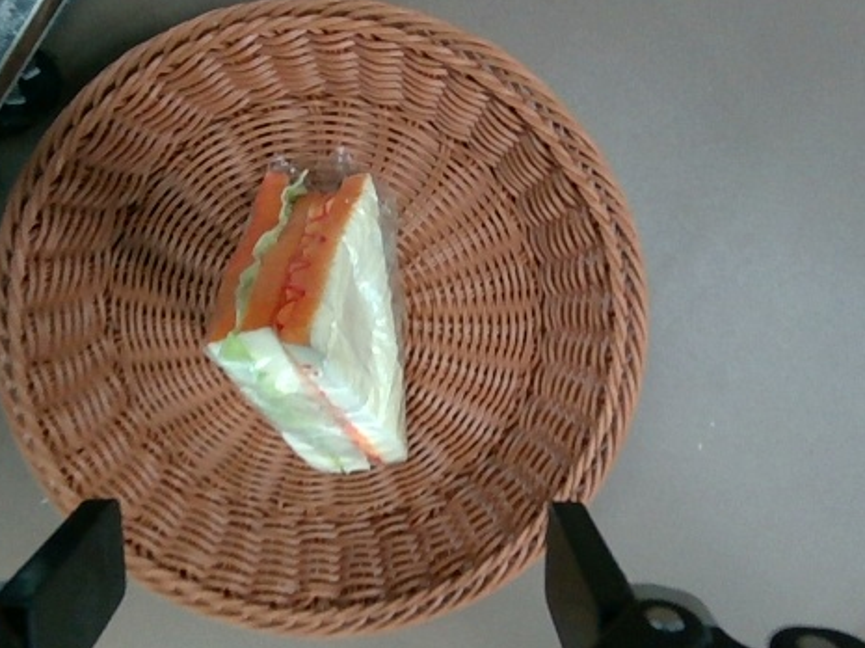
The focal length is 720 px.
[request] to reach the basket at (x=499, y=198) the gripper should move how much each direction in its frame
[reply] 2.5 in right, 2.4 in up, 7.8 in forward
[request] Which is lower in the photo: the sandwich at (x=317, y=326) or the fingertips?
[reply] The fingertips
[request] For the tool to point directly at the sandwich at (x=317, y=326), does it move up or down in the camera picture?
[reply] Up
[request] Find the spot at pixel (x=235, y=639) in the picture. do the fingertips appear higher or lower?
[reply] Higher
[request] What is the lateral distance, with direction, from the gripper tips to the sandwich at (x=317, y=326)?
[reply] 0.5 in left
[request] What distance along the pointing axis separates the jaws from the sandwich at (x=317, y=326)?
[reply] 3.2 in
